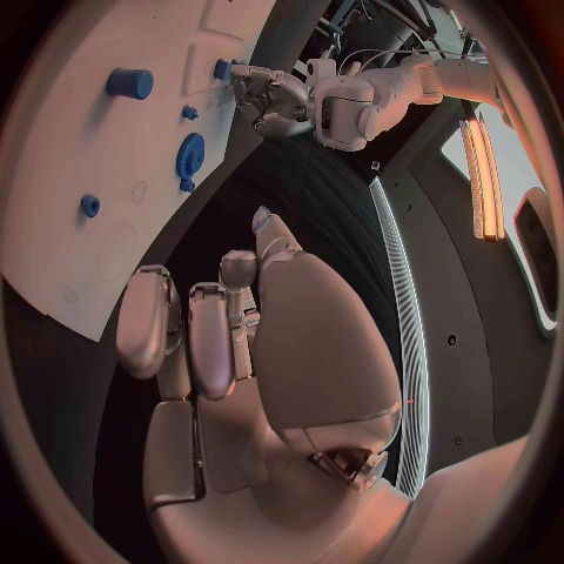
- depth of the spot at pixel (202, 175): 0.28 m
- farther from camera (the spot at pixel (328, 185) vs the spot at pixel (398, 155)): the spot at pixel (398, 155)
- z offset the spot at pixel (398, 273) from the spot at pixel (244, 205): 0.77 m
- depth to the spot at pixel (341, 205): 1.43 m
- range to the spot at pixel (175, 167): 0.18 m
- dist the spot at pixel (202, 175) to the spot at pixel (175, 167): 0.11 m
